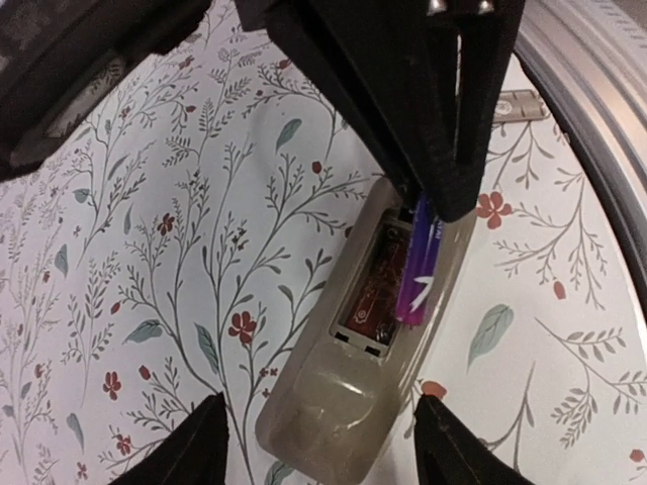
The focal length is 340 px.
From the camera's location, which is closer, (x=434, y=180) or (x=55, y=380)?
(x=434, y=180)

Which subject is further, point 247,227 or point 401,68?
point 247,227

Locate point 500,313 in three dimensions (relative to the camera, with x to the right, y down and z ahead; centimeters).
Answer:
(7.6, 3.2, 12.9)

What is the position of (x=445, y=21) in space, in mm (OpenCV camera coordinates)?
(36, -63, 82)

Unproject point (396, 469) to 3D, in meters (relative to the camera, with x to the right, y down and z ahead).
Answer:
(0.031, 0.093, 0.115)

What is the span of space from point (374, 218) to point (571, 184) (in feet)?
0.347

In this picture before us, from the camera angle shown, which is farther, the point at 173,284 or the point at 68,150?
the point at 68,150

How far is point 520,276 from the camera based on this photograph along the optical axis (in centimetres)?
13.3

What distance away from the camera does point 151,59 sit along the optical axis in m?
0.314

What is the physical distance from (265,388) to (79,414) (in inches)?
5.42

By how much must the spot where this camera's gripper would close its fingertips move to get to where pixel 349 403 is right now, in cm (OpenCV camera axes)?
(1.0, 0.7, 1.9)

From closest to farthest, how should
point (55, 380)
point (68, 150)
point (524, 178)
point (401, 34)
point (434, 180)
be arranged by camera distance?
point (401, 34)
point (434, 180)
point (524, 178)
point (55, 380)
point (68, 150)

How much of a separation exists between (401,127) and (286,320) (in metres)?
0.105

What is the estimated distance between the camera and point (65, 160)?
11.21 inches

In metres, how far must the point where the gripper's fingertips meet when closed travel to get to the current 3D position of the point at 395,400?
0.032

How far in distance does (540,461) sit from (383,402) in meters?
0.074

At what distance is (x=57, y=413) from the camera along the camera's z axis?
16.7cm

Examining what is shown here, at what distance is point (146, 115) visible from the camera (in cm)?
26.2

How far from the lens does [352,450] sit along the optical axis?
4.15 inches

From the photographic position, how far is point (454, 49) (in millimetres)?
89

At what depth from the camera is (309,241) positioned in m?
0.168

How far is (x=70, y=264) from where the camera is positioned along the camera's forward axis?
0.217m

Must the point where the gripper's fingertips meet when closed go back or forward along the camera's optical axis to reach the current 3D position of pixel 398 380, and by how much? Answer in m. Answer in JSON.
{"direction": "forward", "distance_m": 0.019}

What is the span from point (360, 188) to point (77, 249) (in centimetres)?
21.5

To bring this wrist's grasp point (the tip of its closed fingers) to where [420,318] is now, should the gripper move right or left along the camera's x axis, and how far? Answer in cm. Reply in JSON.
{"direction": "right", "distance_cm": 3.1}

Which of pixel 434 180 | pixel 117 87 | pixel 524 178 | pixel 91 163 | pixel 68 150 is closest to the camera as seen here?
pixel 434 180

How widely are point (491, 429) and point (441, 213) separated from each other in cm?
9.0
